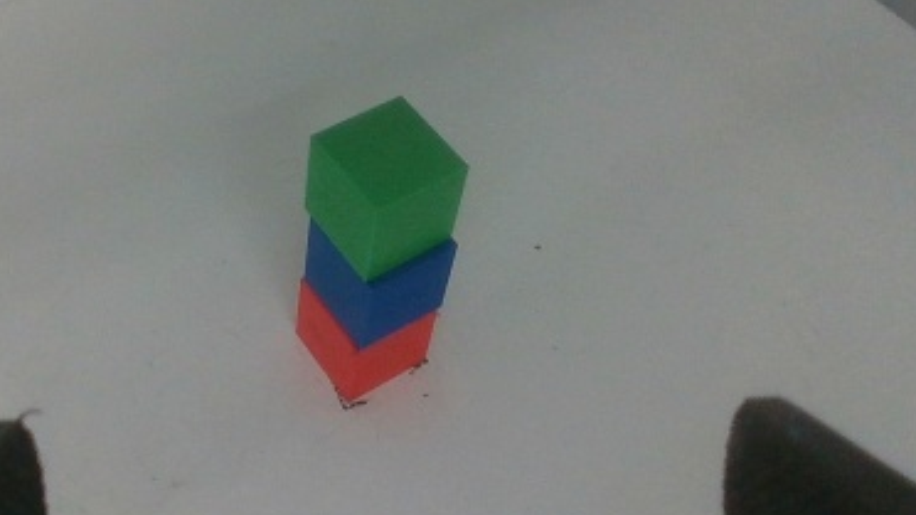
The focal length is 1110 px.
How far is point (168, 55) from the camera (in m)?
0.74
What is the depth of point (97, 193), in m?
0.65
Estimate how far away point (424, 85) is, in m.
0.73
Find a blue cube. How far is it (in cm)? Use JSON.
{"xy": [380, 304], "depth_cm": 50.6}
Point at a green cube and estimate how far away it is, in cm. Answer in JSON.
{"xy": [385, 171], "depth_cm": 46.3}
